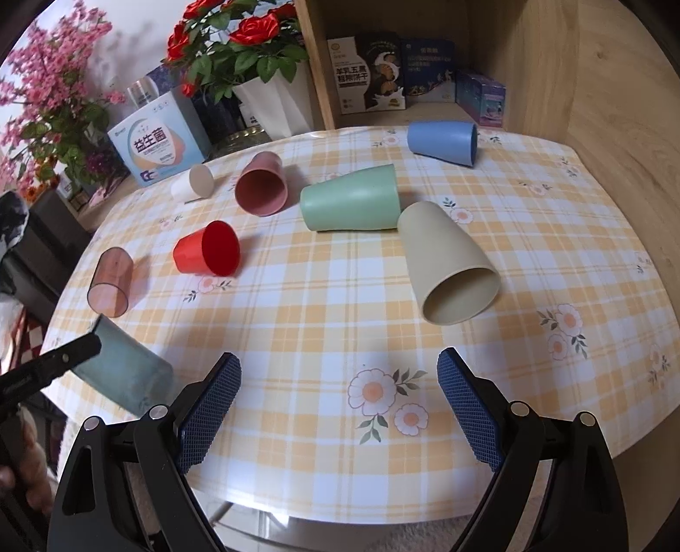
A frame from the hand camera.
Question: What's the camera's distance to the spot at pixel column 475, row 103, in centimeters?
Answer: 49.9 cm

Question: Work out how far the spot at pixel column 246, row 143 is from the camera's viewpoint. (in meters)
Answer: 0.634 m

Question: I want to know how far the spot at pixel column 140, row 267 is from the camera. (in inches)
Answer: 14.0 in

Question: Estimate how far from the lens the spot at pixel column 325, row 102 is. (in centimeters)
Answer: 42.7 cm

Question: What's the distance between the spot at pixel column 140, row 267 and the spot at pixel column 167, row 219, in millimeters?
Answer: 113 mm

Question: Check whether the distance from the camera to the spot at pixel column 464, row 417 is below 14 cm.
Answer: yes

